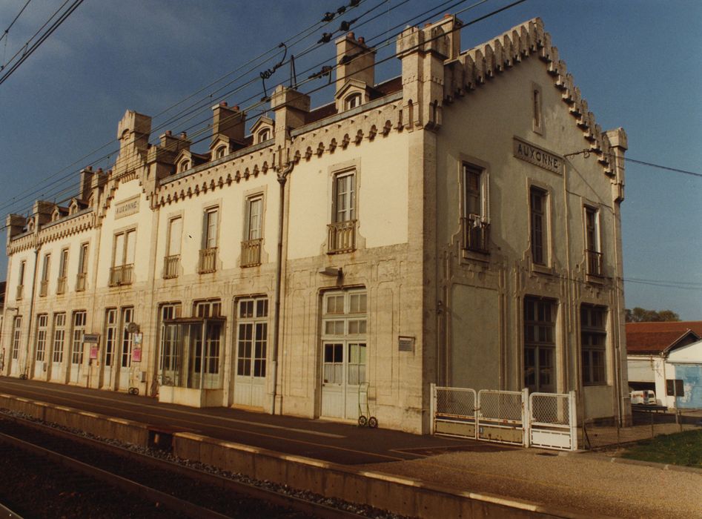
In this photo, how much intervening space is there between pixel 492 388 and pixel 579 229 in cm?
765

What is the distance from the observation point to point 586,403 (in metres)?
20.3

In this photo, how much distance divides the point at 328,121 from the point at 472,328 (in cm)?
753

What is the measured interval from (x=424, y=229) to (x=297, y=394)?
21.6ft

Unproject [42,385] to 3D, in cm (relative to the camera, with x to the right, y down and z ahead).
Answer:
(-1543, 633, 3136)

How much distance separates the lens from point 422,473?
32.5 ft

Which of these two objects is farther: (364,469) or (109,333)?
(109,333)

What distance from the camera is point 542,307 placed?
19.7 m

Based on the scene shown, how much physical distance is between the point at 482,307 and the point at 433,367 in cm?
269

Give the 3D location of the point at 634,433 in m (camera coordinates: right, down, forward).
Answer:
(8.25, 5.06, 18.25)

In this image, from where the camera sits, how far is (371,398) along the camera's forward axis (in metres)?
16.4

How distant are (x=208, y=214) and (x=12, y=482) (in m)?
15.1

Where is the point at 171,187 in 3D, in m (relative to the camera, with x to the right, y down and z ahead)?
(-7.53, -3.04, 26.31)

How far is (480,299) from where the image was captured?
17.1 m

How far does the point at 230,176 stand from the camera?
2294 centimetres

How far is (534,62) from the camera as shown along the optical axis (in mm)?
21047

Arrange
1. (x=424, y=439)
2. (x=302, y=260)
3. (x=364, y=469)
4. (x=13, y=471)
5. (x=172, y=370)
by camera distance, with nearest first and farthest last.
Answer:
(x=364, y=469), (x=13, y=471), (x=424, y=439), (x=302, y=260), (x=172, y=370)

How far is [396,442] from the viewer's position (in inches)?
537

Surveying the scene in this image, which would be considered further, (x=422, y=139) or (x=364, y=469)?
(x=422, y=139)

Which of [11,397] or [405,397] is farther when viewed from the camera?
[11,397]

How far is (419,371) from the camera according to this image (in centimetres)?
1525

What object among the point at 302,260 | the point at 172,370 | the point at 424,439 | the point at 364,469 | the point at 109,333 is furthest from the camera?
the point at 109,333

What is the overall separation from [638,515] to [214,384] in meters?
16.7
